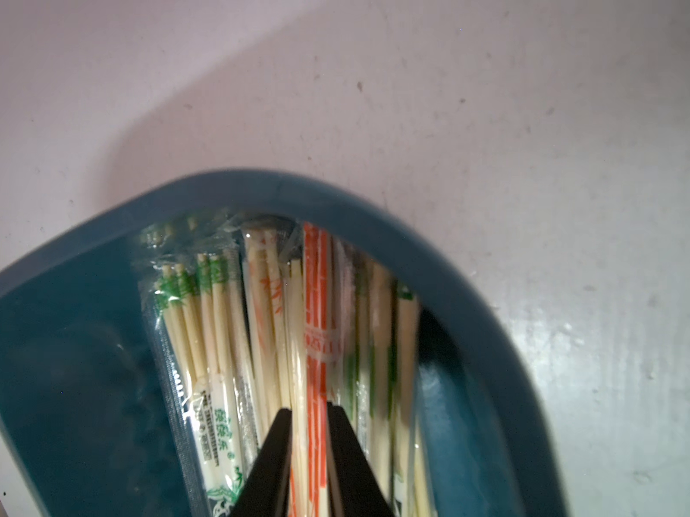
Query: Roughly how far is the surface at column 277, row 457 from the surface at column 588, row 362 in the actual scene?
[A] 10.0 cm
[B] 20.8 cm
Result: A
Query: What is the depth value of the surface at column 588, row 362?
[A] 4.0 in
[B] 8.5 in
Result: A
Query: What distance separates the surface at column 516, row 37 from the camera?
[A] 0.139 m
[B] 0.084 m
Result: B
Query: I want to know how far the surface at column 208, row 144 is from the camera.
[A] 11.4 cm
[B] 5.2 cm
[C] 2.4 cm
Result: A
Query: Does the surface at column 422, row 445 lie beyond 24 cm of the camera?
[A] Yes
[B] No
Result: B
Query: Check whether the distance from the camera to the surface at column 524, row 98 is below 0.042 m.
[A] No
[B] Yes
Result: A
